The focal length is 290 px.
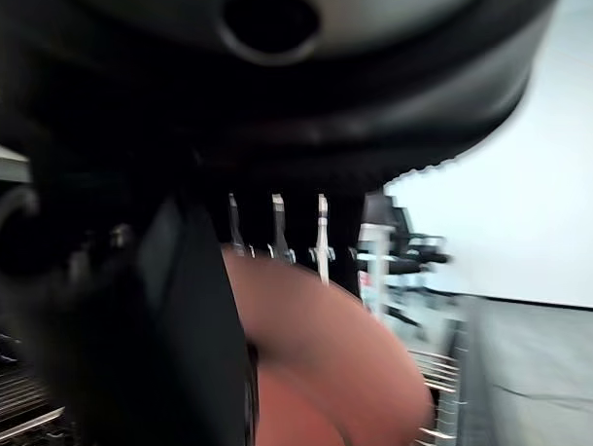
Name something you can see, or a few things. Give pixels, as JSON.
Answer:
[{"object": "pink dish", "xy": [328, 376]}]

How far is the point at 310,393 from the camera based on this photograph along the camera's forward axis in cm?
9.1

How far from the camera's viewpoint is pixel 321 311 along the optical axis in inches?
3.41

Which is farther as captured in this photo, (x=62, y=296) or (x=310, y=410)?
(x=310, y=410)

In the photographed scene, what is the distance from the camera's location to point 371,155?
0.203 feet

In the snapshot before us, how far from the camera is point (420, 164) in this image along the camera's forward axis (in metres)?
0.065

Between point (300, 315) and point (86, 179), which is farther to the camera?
point (300, 315)

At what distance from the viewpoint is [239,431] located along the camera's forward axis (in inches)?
2.72

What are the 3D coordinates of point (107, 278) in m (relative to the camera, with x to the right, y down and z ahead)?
(-0.031, 0.009, 0.049)

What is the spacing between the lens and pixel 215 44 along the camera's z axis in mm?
42

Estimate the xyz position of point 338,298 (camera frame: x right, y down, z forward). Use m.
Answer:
(0.013, 0.023, 0.087)

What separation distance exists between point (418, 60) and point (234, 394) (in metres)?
0.076

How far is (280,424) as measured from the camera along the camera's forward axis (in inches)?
3.63

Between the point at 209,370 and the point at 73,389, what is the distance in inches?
0.91

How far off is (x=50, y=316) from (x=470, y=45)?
8.0cm

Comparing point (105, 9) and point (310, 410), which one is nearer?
point (105, 9)

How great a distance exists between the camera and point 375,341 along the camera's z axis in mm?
85
